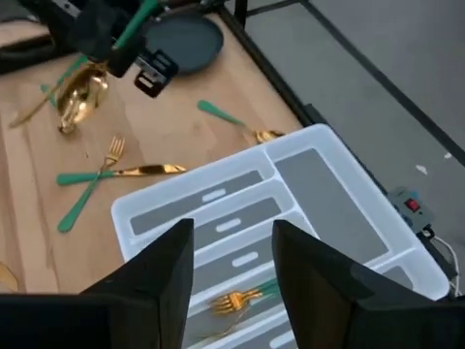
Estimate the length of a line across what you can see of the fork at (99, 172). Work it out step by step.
Actual size ~ 19.9 cm
Opposite edges: (63, 231), (122, 137)
Apparent size = sqrt((122 - 63)**2 + (231 - 137)**2) = 111 px
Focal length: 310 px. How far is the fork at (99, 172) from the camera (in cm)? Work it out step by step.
Distance = focal length * actual size / apparent size = 310 * 19.9 / 111 = 55.6 cm
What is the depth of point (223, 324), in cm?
42.9
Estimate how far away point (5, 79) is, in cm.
68.1
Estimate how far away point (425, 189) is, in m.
1.463
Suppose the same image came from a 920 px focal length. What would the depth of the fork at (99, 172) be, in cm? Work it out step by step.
Distance = focal length * actual size / apparent size = 920 * 19.9 / 111 = 164.9 cm
